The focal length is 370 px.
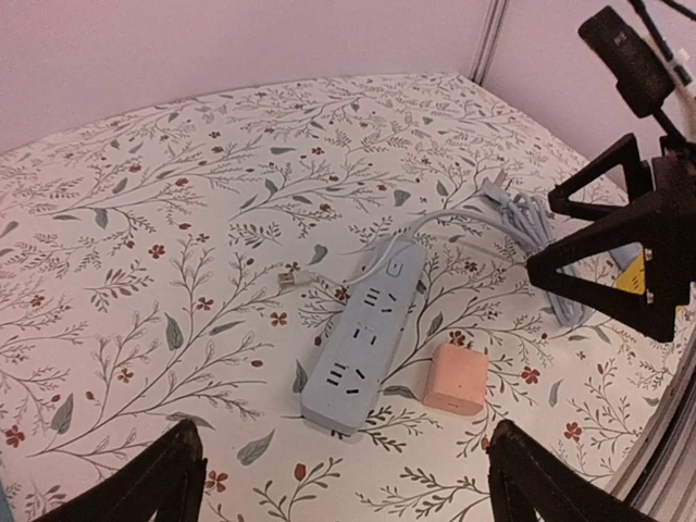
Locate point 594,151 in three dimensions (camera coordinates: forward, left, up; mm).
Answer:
(621, -510, 212)

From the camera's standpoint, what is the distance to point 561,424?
247 millimetres

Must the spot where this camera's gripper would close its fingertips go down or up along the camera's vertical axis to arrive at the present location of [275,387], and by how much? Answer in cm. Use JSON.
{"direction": "down", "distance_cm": 4.1}

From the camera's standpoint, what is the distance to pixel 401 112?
0.569m

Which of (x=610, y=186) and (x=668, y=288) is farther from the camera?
(x=610, y=186)

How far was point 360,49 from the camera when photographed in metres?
0.628

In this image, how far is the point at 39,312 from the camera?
0.249 meters

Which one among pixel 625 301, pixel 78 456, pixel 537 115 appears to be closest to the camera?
pixel 625 301

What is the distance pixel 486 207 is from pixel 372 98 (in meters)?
0.295

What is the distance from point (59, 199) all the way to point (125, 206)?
10.0cm

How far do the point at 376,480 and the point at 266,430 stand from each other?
8.0 cm

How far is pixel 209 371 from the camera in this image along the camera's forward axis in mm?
248

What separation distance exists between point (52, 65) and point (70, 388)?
1.475 feet

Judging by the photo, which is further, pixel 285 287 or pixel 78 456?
pixel 285 287

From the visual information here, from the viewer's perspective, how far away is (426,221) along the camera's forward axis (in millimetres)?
390

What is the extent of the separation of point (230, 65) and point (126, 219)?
1.096 ft

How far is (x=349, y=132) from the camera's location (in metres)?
0.502

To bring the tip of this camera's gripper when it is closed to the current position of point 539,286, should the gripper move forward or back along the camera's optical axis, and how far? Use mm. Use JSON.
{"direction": "forward", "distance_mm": 77}

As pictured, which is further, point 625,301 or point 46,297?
point 46,297

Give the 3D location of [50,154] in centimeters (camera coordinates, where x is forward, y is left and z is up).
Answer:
(39.8, 41.6, 14.2)

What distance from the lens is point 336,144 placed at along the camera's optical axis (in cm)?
47.3

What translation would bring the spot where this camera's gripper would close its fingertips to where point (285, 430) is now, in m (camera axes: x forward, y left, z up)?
(0.135, 0.040, -0.064)

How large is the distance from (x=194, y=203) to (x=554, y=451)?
1.324 feet

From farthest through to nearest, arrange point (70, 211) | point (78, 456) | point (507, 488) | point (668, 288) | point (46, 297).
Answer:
point (70, 211) > point (46, 297) > point (78, 456) > point (668, 288) > point (507, 488)

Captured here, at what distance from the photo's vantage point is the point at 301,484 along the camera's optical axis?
0.204 metres

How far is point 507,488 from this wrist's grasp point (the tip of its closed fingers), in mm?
46

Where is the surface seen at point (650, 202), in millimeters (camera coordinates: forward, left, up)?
(116, -126, 22)
